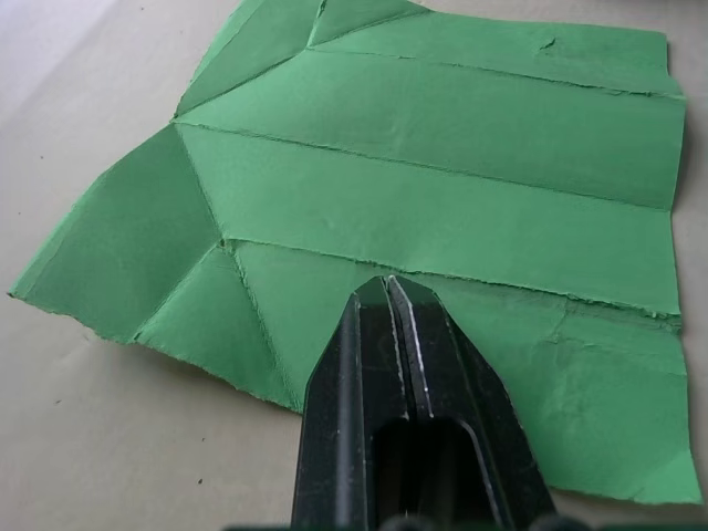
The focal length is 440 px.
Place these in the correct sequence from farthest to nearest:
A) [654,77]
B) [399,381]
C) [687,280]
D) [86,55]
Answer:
1. [86,55]
2. [654,77]
3. [687,280]
4. [399,381]

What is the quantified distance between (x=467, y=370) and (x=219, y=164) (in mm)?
90

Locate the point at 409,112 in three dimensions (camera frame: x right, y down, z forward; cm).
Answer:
(1.6, -4.4, 12.7)

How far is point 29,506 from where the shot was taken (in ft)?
0.286

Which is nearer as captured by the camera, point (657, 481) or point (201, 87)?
point (657, 481)

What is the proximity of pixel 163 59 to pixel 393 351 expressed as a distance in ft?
0.484

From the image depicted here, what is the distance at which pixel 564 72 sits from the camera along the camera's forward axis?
12.9 centimetres

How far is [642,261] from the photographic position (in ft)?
0.335

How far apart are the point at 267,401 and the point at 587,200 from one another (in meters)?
0.093

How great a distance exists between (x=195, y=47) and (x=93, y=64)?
3.8 centimetres

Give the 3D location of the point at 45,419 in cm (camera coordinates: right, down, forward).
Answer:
(-6.8, 3.5, 9.6)

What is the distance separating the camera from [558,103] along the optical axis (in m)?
0.124

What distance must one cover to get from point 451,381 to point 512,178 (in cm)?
7.3

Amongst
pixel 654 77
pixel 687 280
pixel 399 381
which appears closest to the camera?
pixel 399 381

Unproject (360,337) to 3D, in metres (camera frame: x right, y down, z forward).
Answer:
(0.001, 0.012, 0.068)

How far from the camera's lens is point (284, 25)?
0.477 feet

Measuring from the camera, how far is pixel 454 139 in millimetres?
122

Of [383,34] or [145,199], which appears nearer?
[145,199]

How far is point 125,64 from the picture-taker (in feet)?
0.520

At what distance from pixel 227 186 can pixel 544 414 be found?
0.094m

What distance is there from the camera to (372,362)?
0.064m

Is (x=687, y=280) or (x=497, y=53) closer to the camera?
(x=687, y=280)

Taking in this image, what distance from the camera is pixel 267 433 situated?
9.1cm
